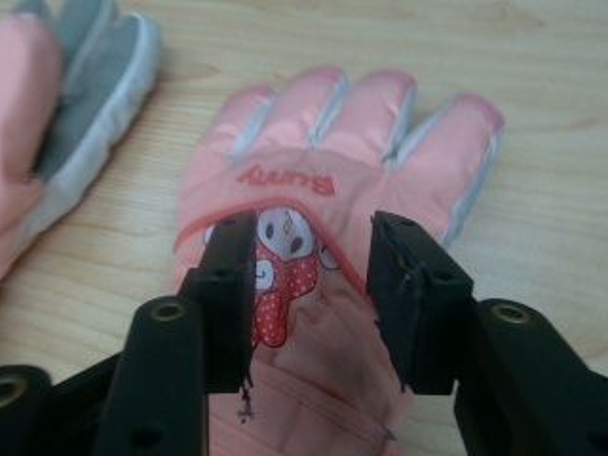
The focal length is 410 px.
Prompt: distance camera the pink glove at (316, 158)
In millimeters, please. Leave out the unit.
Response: 142

